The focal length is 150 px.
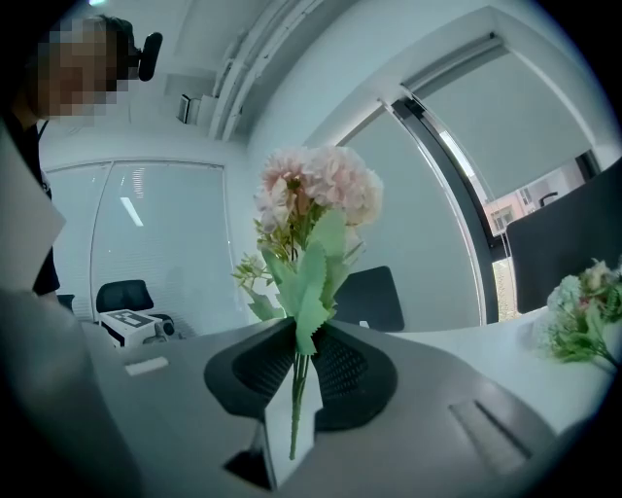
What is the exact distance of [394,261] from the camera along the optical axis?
0.579m

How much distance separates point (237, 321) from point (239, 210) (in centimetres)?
96.5

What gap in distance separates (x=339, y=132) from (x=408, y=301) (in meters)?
0.915

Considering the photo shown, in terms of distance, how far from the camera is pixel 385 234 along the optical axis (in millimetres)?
603

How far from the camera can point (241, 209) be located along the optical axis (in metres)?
1.288

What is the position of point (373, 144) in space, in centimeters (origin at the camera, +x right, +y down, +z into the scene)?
(30.3, -48.7, 58.6)

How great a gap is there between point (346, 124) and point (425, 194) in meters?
0.546

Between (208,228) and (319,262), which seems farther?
(208,228)

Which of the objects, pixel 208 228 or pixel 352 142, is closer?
pixel 352 142

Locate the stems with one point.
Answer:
[295,389]

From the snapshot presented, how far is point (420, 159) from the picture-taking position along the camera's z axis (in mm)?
451

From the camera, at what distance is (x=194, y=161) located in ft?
3.672

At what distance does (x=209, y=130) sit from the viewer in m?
1.281

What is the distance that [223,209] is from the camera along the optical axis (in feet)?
3.972

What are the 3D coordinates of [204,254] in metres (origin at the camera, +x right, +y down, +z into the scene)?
(-0.842, 0.064, 1.022)

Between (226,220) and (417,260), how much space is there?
4.545ft

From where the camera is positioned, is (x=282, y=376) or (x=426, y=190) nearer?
(x=282, y=376)

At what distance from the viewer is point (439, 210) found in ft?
1.411

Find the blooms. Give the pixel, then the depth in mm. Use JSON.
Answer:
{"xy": [320, 191], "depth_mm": 100}
